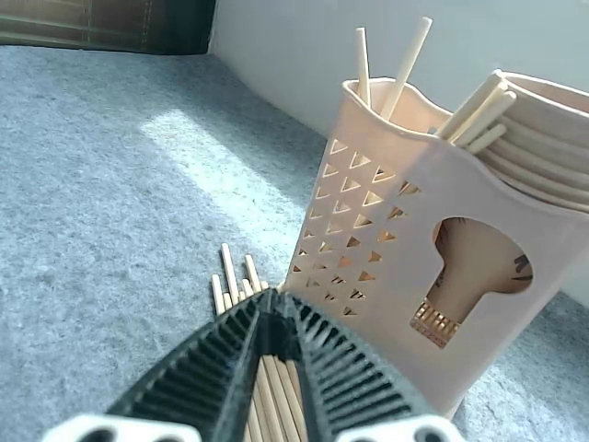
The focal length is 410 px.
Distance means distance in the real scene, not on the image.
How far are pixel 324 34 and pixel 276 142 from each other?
16.8cm

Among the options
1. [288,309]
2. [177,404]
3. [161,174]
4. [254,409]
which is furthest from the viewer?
[161,174]

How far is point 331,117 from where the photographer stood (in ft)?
1.94

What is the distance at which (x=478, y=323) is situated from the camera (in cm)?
21.3

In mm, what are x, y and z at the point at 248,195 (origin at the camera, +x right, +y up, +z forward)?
(-57, 25, 410)

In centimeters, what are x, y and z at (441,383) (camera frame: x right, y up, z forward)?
(7.7, -9.3, 23.8)

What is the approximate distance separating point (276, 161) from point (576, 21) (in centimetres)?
32.5

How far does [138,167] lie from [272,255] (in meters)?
0.16

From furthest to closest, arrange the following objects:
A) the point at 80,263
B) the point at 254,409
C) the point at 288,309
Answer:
the point at 80,263, the point at 254,409, the point at 288,309

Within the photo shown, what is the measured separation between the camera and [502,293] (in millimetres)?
205

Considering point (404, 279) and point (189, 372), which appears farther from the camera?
point (404, 279)

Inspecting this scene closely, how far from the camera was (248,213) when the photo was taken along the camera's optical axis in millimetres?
385

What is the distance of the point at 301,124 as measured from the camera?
0.61 m

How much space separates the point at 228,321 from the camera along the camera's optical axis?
0.11m

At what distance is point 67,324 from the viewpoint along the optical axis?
0.783 ft

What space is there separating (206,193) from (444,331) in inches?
9.84

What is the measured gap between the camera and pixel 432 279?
220 mm

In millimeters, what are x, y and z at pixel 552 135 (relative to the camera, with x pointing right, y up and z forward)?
(98, 34, 166)

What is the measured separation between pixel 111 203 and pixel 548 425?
361 millimetres

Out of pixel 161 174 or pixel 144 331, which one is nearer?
pixel 144 331

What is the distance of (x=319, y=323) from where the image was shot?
106 millimetres

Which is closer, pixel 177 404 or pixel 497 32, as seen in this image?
pixel 177 404

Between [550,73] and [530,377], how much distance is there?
28.4cm
